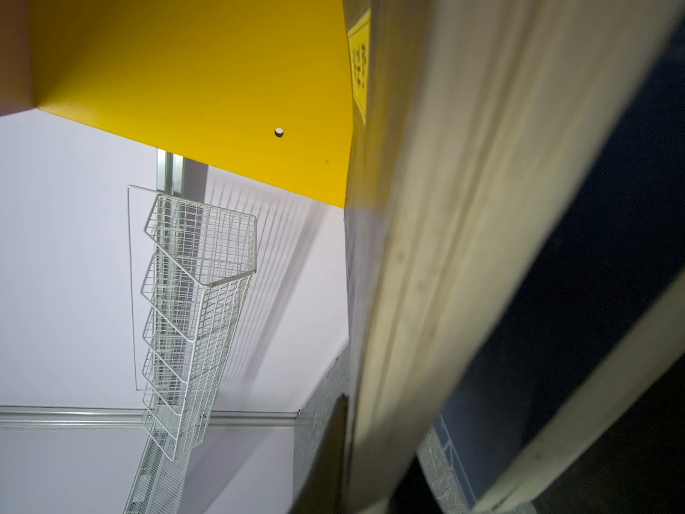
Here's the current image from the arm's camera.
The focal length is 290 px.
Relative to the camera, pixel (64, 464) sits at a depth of 75.7cm.
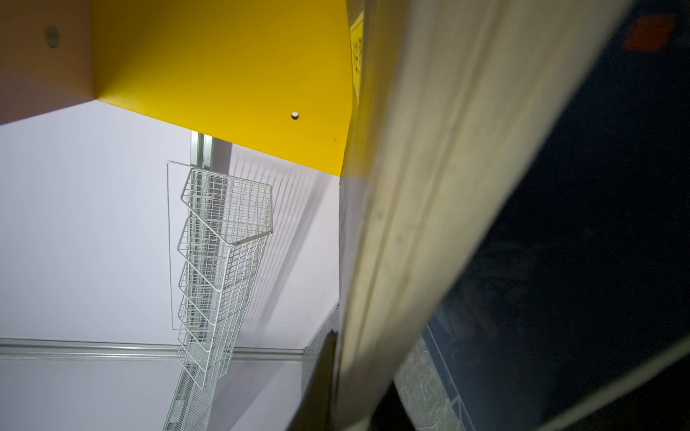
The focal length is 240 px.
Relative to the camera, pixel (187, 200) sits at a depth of 42.2cm.
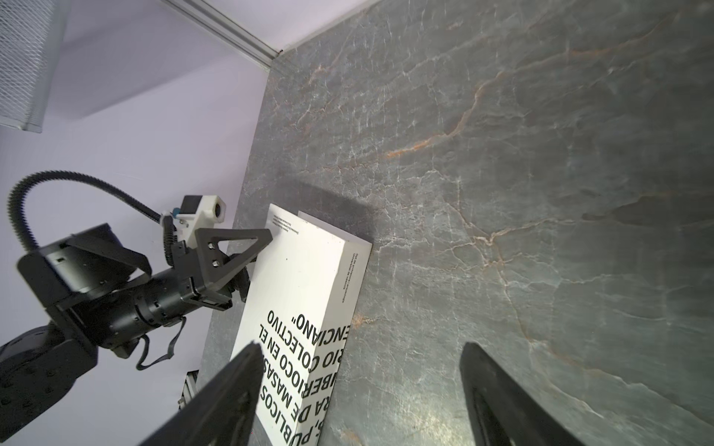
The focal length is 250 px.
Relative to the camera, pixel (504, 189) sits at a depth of 18.7cm.
